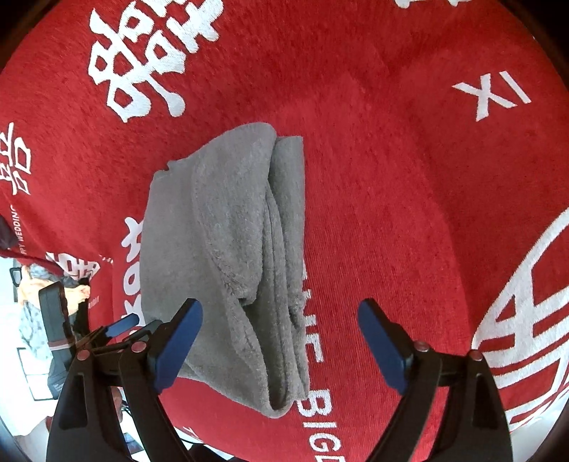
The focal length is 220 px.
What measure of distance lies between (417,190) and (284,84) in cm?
19.0

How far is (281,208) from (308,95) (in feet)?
0.51

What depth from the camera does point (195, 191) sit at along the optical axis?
0.641 feet

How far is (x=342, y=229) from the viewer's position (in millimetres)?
177

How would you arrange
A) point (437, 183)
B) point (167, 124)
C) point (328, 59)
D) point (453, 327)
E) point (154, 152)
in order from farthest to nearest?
point (154, 152), point (167, 124), point (328, 59), point (437, 183), point (453, 327)

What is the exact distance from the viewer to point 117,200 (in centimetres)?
33.5

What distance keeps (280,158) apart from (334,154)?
52 millimetres

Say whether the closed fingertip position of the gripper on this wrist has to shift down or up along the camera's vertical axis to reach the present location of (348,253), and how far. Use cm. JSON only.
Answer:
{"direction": "up", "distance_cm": 2.7}

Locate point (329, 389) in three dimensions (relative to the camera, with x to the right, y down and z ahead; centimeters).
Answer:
(4.3, 12.6, 15.2)

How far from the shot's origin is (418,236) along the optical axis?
0.15 metres

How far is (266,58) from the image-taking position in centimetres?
17.7

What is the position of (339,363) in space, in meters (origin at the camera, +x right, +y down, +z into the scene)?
(0.049, 0.099, 0.154)

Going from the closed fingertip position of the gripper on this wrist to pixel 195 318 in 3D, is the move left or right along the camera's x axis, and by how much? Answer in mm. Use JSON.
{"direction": "left", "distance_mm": 44}

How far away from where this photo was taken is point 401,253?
0.506ft

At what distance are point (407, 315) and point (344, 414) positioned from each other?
0.10 m

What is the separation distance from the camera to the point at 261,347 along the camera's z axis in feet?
0.49

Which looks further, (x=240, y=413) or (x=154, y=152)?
(x=154, y=152)

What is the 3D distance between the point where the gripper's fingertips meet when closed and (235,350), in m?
0.05

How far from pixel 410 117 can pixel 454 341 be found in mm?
213

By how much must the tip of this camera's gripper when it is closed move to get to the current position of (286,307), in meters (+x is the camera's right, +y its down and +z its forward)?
(0.004, 0.011, 0.026)

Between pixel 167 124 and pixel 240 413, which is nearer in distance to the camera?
pixel 240 413

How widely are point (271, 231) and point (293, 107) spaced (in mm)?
166

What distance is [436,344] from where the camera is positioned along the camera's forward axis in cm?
12.6

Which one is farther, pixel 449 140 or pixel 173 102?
pixel 173 102

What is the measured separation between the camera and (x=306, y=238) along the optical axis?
0.618ft

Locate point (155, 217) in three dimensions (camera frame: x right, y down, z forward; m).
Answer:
(-0.158, -0.031, 0.247)

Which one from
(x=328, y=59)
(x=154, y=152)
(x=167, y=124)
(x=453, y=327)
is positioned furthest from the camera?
(x=154, y=152)
